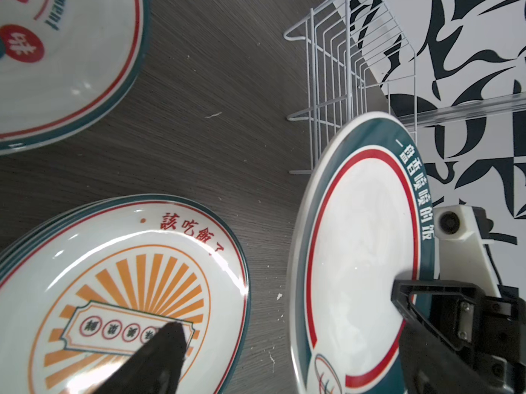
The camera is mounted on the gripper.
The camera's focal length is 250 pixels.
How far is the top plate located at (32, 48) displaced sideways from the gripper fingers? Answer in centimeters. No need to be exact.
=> left: 14
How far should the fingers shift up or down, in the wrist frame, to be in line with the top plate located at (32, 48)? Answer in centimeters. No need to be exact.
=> up: 9
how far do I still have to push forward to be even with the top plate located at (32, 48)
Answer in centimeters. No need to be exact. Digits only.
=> 10
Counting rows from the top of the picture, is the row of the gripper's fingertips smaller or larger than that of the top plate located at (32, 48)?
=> larger
